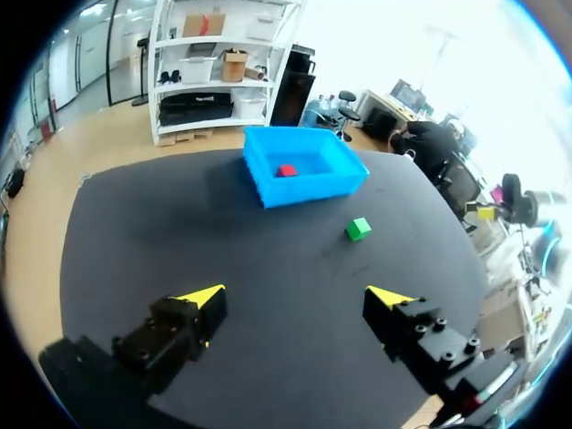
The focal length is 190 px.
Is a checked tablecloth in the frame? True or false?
false

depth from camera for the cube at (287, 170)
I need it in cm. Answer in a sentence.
Measured from the camera, the cube at (287, 170) is 36 centimeters away.

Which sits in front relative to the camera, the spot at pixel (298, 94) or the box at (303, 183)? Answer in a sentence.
Between the spot at pixel (298, 94) and the box at (303, 183), the one that comes first in depth is the box at (303, 183).

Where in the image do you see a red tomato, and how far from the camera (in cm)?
I can't see the red tomato here.

